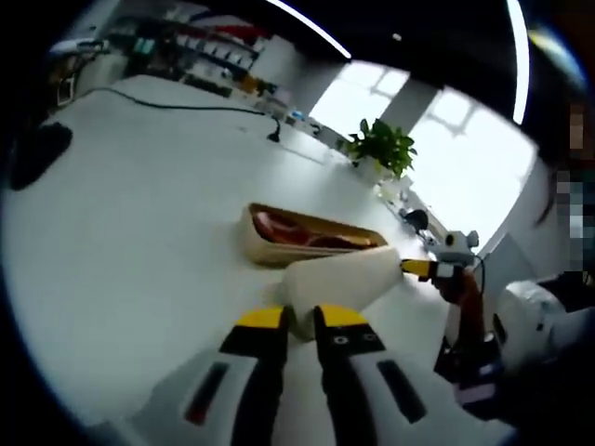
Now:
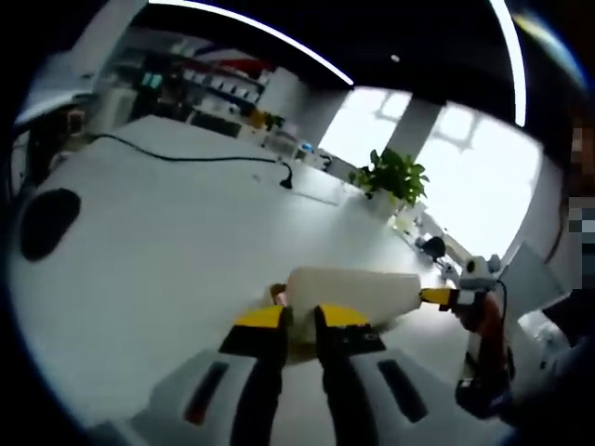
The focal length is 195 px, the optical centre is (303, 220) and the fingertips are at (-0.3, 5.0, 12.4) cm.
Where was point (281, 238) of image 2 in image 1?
[266, 187]
